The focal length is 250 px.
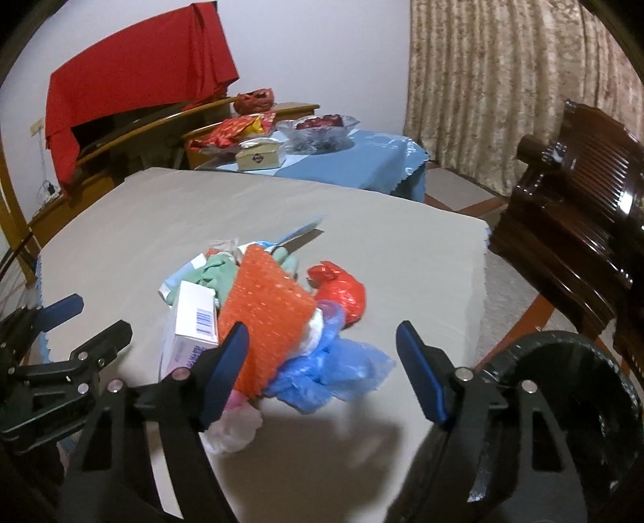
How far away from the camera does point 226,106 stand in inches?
49.70

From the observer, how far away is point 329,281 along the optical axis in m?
0.255

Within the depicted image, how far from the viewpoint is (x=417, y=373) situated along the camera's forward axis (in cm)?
8.5

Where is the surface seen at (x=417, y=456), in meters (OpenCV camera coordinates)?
(0.077, 0.158, 0.145)

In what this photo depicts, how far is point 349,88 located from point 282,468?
2.268 metres

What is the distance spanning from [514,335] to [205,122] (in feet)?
5.889

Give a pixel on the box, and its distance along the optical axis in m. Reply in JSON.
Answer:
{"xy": [193, 321], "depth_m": 0.153}

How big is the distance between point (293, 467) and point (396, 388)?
115mm

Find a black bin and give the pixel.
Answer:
(563,402)

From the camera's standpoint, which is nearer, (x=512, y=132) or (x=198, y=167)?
(x=198, y=167)

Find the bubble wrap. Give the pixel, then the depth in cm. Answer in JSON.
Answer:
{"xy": [265, 318], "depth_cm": 14.0}

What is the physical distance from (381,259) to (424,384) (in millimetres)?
256

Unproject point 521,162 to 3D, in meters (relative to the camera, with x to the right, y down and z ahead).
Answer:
(1.499, -0.770, 1.300)

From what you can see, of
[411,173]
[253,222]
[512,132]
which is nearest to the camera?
[253,222]

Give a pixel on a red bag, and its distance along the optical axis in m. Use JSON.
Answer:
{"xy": [342, 293], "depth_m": 0.239}

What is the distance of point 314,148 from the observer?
27.13 inches

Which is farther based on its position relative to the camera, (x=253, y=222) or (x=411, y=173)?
(x=411, y=173)

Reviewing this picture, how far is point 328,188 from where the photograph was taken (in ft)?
1.607

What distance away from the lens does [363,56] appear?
151.9 centimetres

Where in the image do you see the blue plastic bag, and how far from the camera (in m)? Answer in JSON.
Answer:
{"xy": [334, 370], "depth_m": 0.172}

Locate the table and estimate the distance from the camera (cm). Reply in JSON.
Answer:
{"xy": [403, 249], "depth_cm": 33.8}

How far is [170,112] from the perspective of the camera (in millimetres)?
1001

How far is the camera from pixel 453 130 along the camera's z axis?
1.705 meters
